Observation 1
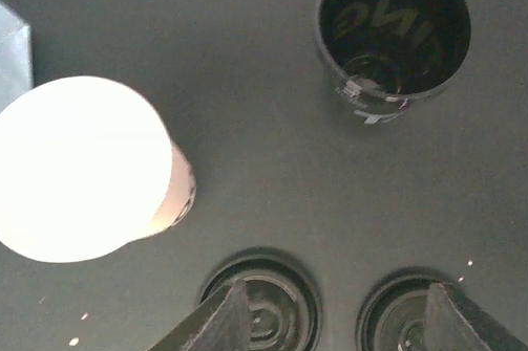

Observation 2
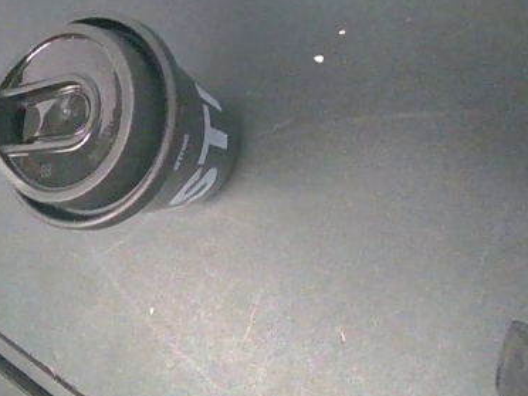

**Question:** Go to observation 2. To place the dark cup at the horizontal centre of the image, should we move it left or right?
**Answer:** right

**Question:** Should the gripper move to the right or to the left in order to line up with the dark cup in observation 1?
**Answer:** right

